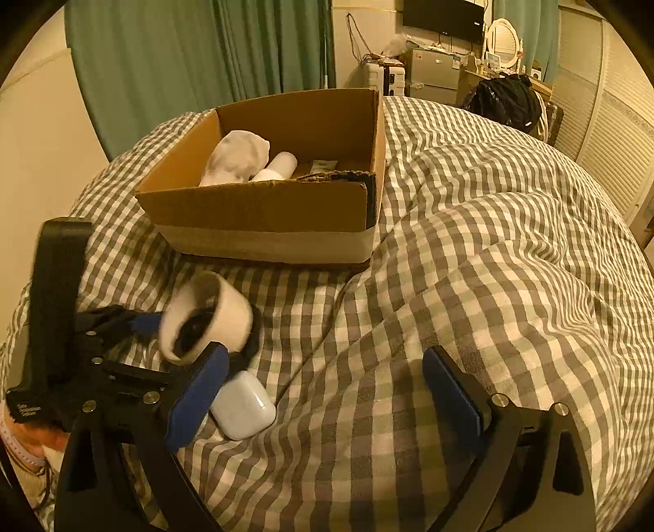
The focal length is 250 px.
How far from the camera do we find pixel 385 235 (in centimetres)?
25.4

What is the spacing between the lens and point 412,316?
0.139 meters

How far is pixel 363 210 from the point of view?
16.4cm

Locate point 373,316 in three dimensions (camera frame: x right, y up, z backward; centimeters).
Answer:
(3.4, -3.0, -18.1)

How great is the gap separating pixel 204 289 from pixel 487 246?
0.230 metres

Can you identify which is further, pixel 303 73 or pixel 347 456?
pixel 303 73

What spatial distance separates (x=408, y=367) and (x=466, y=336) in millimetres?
32

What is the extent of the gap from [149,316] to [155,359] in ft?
0.129

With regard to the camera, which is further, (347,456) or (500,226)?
(500,226)

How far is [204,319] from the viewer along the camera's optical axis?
191 millimetres

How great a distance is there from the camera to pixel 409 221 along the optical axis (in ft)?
0.813

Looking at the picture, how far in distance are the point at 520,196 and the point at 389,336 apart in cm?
23.1

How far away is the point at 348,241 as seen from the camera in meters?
0.194

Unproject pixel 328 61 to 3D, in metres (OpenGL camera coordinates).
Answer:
(0.014, 1.811, -1.580)

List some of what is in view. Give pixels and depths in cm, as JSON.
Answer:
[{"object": "white case", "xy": [243, 405], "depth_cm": 15.5}, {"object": "bed", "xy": [470, 246], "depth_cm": 17.0}]

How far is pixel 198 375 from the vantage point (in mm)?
81

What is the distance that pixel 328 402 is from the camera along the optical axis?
0.132m

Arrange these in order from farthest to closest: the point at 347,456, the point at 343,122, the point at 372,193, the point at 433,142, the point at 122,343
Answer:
the point at 433,142
the point at 343,122
the point at 122,343
the point at 372,193
the point at 347,456
